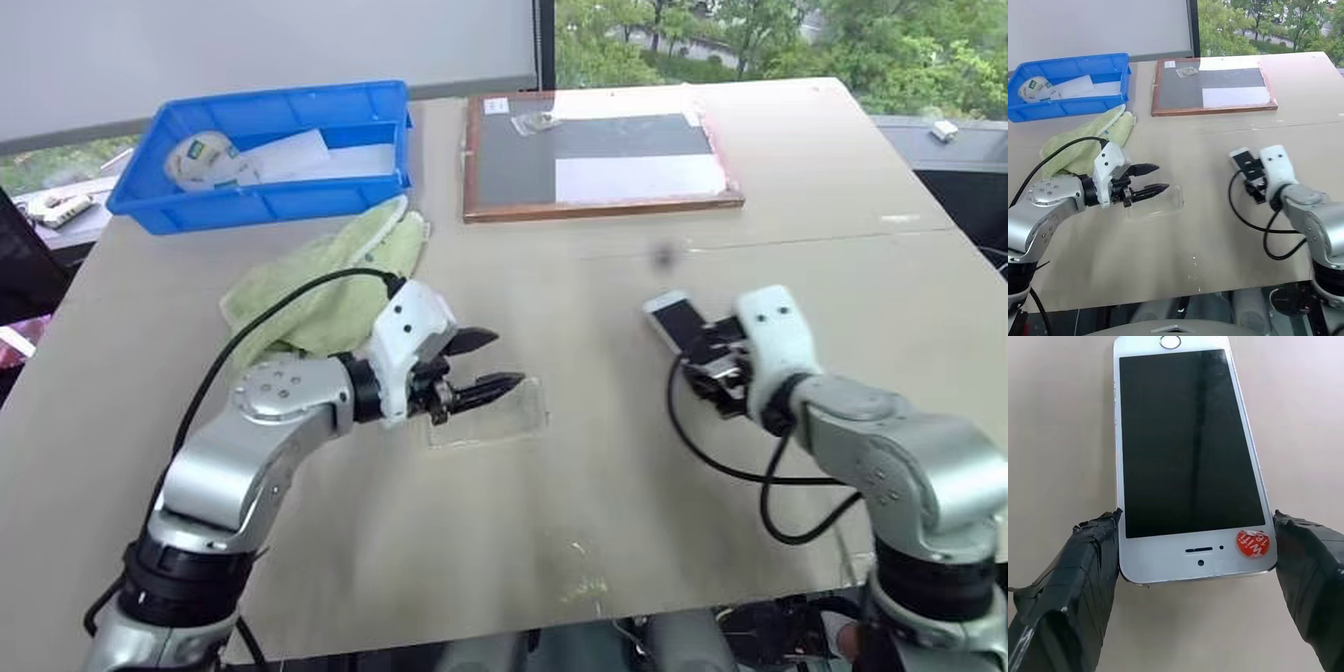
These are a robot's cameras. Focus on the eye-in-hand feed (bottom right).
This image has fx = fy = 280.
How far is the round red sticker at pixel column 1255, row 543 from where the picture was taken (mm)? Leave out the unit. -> 96
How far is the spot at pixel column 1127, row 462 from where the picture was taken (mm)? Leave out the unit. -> 109
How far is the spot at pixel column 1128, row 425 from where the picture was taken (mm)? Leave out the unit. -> 115
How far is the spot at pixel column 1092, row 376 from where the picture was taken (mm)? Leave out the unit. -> 142
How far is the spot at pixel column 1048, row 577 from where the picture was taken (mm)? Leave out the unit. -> 61
